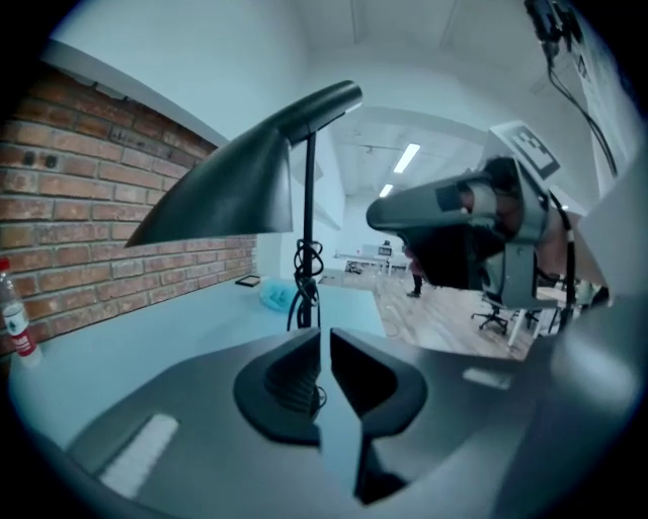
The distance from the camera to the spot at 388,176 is 384 cm.
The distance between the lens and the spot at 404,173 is 351 cm.
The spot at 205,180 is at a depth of 8 cm.
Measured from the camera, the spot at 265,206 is 11 cm away.
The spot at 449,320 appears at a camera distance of 188 cm.
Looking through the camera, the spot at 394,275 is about 473 cm away.
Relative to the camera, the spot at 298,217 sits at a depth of 122 cm.
